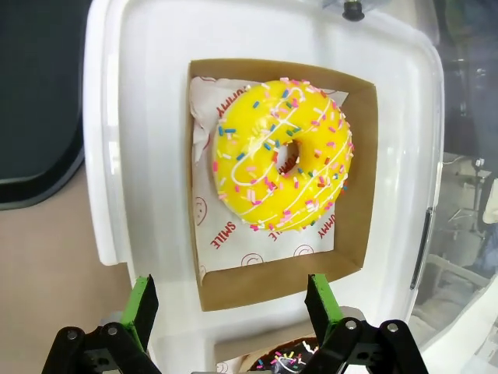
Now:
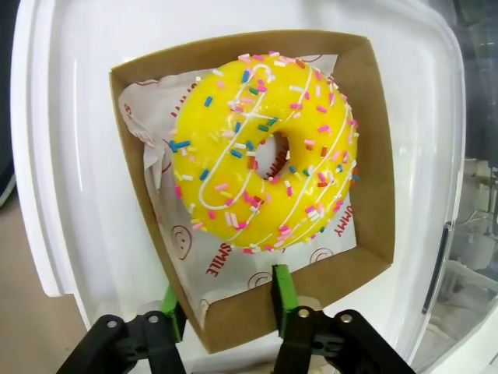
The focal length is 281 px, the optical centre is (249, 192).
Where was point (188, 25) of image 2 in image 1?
[231, 41]
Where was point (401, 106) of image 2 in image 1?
[390, 111]
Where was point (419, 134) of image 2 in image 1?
[404, 134]
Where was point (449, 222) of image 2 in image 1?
[431, 207]
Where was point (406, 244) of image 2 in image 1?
[394, 227]
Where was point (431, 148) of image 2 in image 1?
[415, 146]
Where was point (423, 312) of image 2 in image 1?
[411, 288]
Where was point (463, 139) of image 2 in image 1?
[442, 139]
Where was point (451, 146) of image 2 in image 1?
[432, 145]
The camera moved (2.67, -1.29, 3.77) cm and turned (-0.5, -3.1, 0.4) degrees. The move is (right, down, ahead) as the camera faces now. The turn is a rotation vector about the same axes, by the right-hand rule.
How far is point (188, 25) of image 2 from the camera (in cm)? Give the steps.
Same point in image 1: (231, 41)
Lens distortion: too large to triangulate
Estimated depth ≈ 12.1 cm
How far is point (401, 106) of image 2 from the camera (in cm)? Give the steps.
Same point in image 1: (390, 111)
Lens distortion: too large to triangulate
Estimated depth ≈ 18.2 cm
